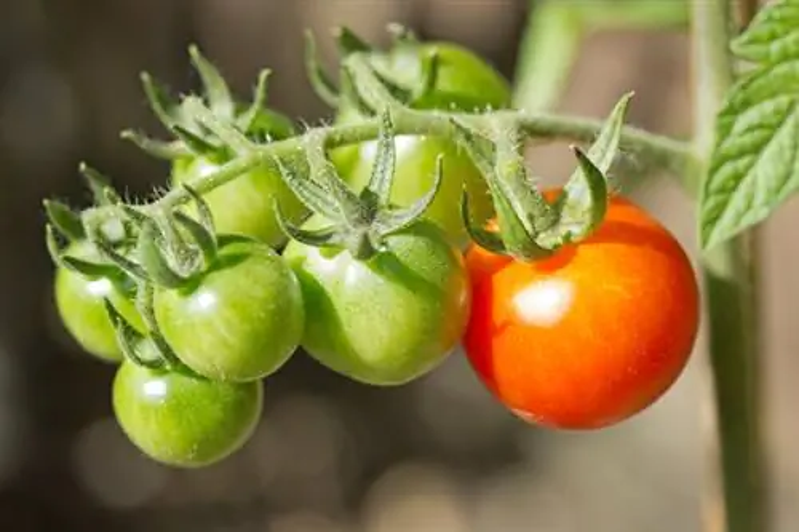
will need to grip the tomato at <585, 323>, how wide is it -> approx. 3.1 cm
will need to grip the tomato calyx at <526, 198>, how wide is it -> approx. 1.8 cm
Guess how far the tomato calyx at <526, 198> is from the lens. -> approx. 27.7 cm
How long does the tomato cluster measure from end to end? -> approx. 8.1 cm
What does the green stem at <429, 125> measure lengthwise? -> approx. 7.9 cm
